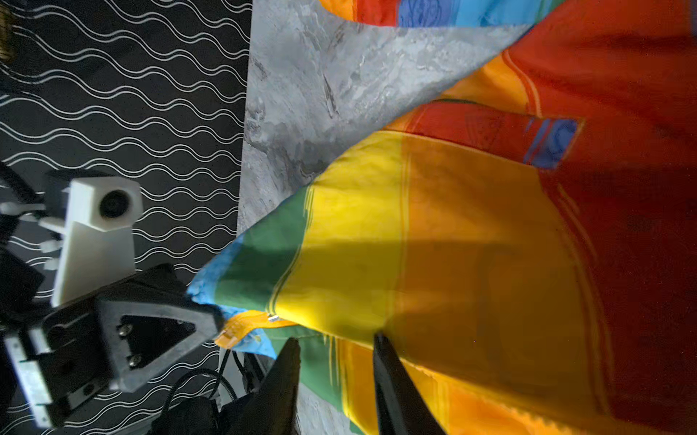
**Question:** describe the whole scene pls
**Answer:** A bright cloth with red, orange, yellow, green and blue bands fills much of the view, over a grey marbled surface. On the left, a black and white robot gripper is at the cloth's edge, in front of a black background with white wavy lines. Two dark fingers stick up from the bottom of the frame.

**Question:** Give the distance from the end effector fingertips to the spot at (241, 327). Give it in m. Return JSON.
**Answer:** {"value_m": 0.079}

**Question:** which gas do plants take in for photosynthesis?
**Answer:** Plants take in carbon dioxide for photosynthesis.

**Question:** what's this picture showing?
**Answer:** A robot gripper on the left is holding the edge of a rainbow-coloured cloth over a grey marbled surface.

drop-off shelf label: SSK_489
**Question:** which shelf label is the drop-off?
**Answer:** The drop-off shelf label is SSK_489.

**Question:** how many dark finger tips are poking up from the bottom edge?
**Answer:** There are two dark finger tips at the bottom edge.

